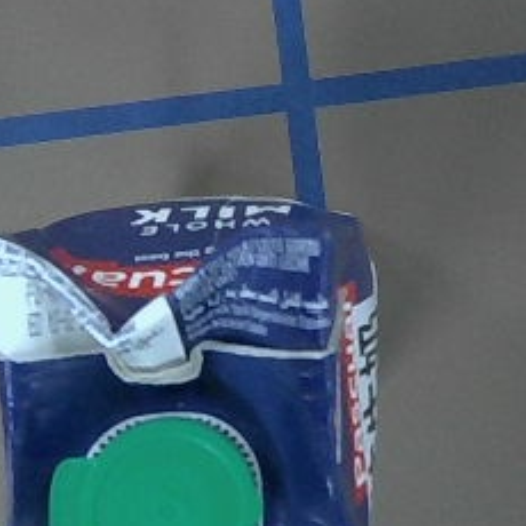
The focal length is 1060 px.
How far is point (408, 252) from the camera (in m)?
0.380
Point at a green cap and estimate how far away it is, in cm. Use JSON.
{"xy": [156, 520], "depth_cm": 18.4}
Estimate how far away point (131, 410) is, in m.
0.189
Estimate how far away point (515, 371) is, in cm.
38.0
